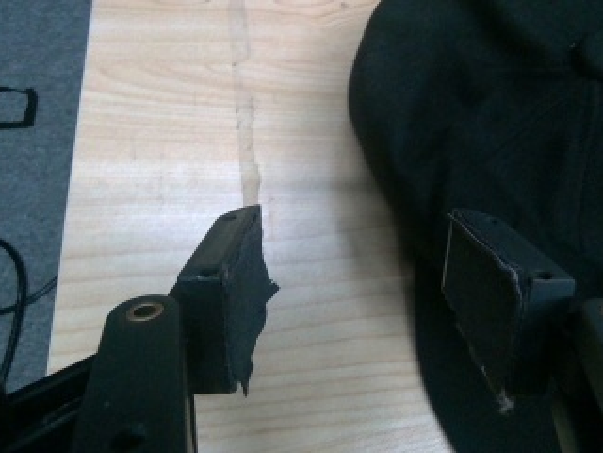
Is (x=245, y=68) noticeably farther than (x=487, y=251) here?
Yes

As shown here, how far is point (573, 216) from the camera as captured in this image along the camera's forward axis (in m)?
0.166

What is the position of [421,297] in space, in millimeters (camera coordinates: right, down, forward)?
(53, 31, 178)

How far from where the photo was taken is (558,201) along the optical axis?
0.167 m

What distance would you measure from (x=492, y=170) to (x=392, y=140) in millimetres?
45

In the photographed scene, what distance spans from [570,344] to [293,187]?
5.64 inches

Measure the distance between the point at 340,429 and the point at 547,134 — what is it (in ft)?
0.489

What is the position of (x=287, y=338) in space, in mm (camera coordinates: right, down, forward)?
(-6, 47, 170)

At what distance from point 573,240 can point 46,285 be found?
87.2 centimetres

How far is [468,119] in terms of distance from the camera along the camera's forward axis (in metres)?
0.173

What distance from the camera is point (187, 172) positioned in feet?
0.645

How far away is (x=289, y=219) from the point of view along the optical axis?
0.190 m

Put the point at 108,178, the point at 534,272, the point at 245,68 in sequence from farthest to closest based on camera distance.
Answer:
1. the point at 245,68
2. the point at 108,178
3. the point at 534,272

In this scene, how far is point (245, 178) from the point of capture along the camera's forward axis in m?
0.197

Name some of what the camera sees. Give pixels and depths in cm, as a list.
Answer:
- table [174, 121]: 20.7 cm
- black cap [577, 142]: 16.8 cm

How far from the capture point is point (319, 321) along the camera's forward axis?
0.569 feet

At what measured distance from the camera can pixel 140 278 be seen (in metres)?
0.176

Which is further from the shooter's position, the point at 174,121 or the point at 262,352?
the point at 174,121
